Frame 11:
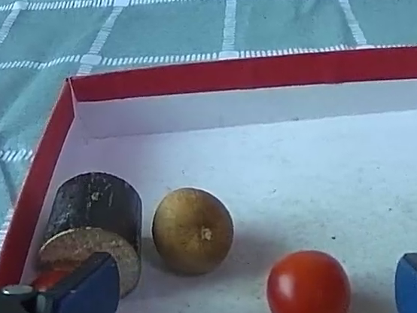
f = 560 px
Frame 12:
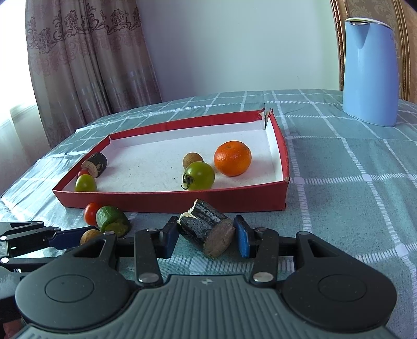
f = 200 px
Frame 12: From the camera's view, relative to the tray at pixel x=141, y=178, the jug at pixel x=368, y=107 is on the right.
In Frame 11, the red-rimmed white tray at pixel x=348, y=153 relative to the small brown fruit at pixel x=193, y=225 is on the right.
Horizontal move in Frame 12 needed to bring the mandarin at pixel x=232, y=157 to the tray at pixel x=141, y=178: left.
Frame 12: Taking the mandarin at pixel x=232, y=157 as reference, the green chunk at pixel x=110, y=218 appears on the left side in the photo.
